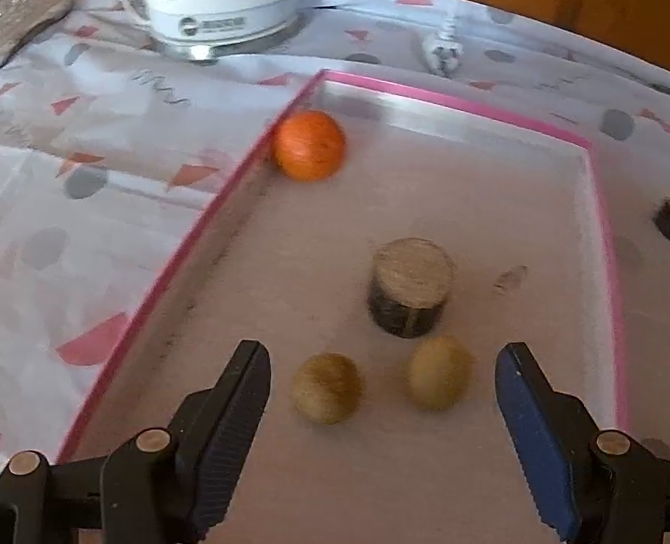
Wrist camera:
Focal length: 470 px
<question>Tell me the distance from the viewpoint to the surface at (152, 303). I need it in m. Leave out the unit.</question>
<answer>0.173</answer>
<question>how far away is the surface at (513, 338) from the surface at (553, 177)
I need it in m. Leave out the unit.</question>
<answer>0.131</answer>
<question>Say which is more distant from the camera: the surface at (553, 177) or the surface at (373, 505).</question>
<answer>surface at (553, 177)</answer>
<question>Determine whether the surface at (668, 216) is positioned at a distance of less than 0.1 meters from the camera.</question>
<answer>No.</answer>
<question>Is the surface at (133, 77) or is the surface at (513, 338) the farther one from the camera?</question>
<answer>surface at (133, 77)</answer>
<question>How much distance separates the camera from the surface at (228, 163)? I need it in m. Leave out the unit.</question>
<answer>0.269</answer>
